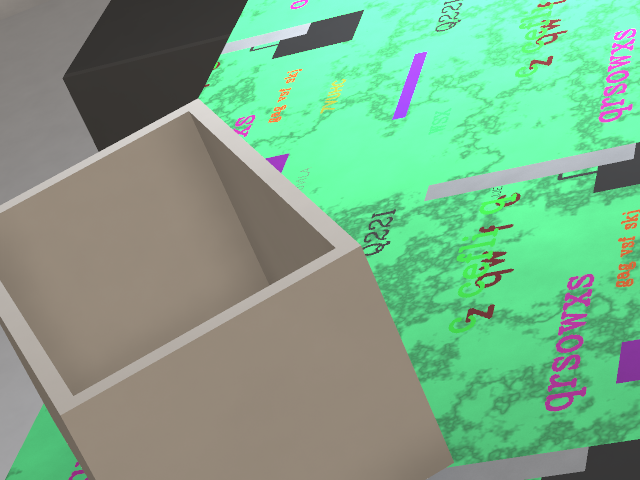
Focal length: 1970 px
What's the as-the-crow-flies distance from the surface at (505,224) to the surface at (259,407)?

35 centimetres

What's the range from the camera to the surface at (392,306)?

141 centimetres

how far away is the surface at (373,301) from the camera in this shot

117 centimetres

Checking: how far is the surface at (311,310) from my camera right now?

116 centimetres

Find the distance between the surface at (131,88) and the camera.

308 centimetres

